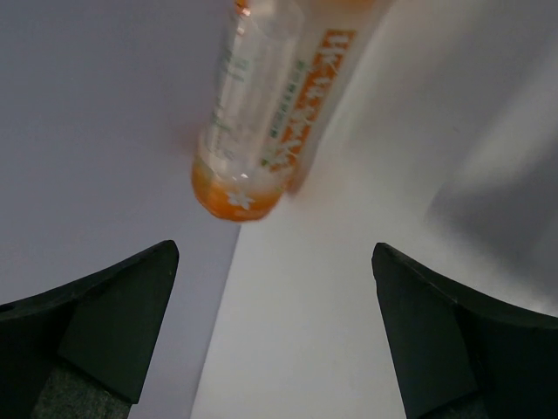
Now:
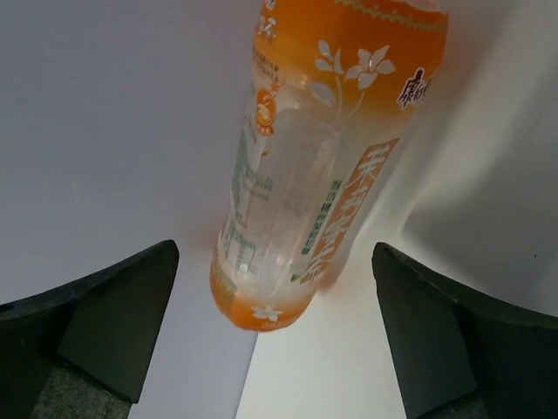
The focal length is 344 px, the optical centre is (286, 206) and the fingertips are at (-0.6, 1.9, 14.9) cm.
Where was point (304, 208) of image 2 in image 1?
[273, 89]
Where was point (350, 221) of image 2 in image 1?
[315, 115]
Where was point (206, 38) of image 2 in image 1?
out of view
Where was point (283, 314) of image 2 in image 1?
[255, 203]
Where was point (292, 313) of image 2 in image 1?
[263, 204]
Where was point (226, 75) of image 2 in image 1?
out of view
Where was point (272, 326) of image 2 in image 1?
[244, 216]
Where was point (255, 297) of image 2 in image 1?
[229, 182]
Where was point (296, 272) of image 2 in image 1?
[266, 157]
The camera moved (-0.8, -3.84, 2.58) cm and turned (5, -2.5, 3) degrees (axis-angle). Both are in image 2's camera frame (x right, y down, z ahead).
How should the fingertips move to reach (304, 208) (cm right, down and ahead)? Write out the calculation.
Same point in image 1: (273, 89)
Lens distortion: small
With the camera's turn undone = (273, 89) rotated by (-5, 2.5, -3) degrees = (283, 122)
Shift in y = 122 - 208 = -86 px
Pixels from centre = 122 - 206 = -84 px
Depth = (focal length * move down - pixels from centre * move ahead) / shift = (344 * (-3.84) - (-84) * 2.58) / (-86) = (-1320.96 - (-216.72)) / (-86) = -1104.24 / (-86) = 12.8 cm
Right of the camera = (x - centre x) * depth / focal length = (304 - 286) * 12.8 / 344 = 0.7 cm
Down from the camera = (y - centre y) * depth / focal length = (208 - 206) * 12.8 / 344 = 0.1 cm
From the fingertips = (right, down, depth) - fingertips = (0.7, 0.1, 12.8) - (-0.6, 1.9, 14.9) = (1.3, -1.8, -2.1) cm
Between the fingers? no
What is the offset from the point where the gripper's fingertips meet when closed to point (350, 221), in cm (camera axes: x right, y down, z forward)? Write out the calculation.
Same point in image 1: (315, 115)
Lens distortion: small
With the camera's turn undone = (315, 115) rotated by (-5, 2.5, -3) degrees = (326, 144)
Shift in y = 144 - 221 = -77 px
Pixels from centre = 144 - 206 = -62 px
Depth = (focal length * move down - pixels from centre * move ahead) / shift = (344 * (-3.84) - (-62) * 2.58) / (-77) = (-1320.96 - (-159.96)) / (-77) = -1161 / (-77) = 15.1 cm
Right of the camera = (x - centre x) * depth / focal length = (350 - 286) * 15.1 / 344 = 2.8 cm
Down from the camera = (y - centre y) * depth / focal length = (221 - 206) * 15.1 / 344 = 0.7 cm
From the fingertips = (right, down, depth) - fingertips = (2.8, 0.7, 15.1) - (-0.6, 1.9, 14.9) = (3.4, -1.2, 0.2) cm
Between the fingers? maybe
